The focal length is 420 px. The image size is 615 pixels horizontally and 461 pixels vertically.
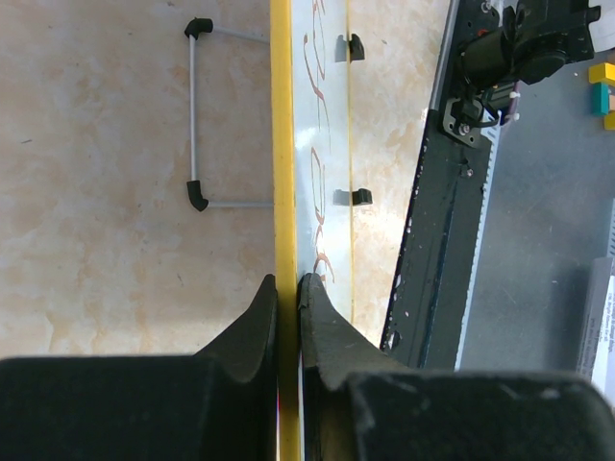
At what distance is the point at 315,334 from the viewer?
0.090m

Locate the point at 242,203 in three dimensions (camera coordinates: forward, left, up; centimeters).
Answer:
(36.0, 5.7, 2.4)

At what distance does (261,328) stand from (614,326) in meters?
0.812

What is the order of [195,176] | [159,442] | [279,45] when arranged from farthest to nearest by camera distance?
[195,176] > [279,45] > [159,442]

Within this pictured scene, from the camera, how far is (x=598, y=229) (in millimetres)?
717

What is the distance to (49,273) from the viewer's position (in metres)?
0.281

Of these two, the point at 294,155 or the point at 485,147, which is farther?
the point at 485,147

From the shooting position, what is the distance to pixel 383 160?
1.499 feet

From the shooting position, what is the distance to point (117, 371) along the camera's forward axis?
0.033m

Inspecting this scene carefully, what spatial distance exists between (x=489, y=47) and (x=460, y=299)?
0.297 m

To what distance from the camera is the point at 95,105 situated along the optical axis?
0.299m

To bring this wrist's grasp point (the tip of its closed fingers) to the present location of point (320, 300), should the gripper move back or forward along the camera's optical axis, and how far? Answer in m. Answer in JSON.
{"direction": "back", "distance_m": 0.035}

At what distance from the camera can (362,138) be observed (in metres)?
0.441

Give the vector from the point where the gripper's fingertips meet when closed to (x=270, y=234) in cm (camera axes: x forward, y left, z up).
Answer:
(22.8, 2.8, 1.5)

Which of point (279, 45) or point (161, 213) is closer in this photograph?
point (279, 45)

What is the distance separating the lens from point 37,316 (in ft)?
0.907

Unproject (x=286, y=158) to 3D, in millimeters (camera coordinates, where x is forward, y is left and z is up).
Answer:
(122, 6, 21)

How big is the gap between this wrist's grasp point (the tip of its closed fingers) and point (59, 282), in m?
0.217

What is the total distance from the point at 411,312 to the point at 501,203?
8.41 inches

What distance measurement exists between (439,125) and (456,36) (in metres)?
0.121

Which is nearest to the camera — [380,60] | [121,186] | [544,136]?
[121,186]

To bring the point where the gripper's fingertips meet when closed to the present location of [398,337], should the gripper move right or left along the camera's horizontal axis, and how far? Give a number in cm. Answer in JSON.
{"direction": "right", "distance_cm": 10.5}

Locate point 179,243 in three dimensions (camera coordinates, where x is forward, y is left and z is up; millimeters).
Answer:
(331, 104, -10)

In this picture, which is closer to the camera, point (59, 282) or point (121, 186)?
point (59, 282)

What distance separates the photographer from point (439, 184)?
0.501 meters

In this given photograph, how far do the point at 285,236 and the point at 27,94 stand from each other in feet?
0.850

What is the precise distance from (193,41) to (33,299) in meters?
0.233
